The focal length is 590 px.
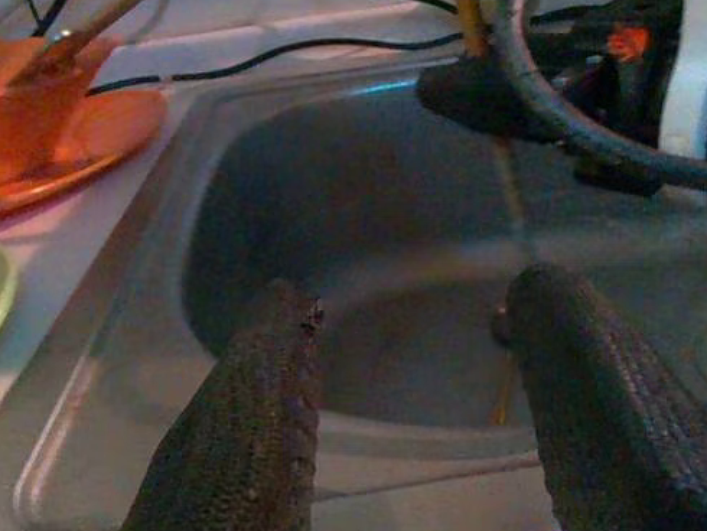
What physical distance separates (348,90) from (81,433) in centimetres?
33.4

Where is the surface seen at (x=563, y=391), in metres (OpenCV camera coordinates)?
(0.028, 0.017, 0.078)

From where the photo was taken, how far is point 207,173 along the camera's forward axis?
0.334m

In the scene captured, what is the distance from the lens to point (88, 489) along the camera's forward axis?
14.6 centimetres

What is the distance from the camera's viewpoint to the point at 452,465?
0.444ft

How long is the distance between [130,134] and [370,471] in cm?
30.3

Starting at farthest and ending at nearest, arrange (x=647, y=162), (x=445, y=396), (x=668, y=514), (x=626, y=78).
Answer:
(x=445, y=396), (x=626, y=78), (x=647, y=162), (x=668, y=514)

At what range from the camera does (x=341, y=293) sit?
1.575 ft

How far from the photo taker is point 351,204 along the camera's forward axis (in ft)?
1.525

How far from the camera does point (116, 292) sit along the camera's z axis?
8.96 inches

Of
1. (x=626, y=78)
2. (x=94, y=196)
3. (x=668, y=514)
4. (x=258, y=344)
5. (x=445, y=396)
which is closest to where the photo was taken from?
(x=668, y=514)

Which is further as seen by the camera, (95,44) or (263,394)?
(95,44)

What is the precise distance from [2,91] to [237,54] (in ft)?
0.833

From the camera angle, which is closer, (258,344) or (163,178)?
(258,344)

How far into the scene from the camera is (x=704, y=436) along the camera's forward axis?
6.1 cm

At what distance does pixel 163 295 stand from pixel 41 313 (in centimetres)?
4.6

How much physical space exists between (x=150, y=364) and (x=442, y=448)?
9.8 centimetres

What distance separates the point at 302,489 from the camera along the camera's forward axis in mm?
74

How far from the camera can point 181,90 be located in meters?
0.483

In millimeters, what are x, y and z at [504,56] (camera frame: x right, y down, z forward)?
(35, -48, 133)

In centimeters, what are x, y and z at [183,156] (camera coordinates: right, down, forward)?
(-10.2, -6.5, 35.4)

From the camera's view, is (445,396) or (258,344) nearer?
(258,344)
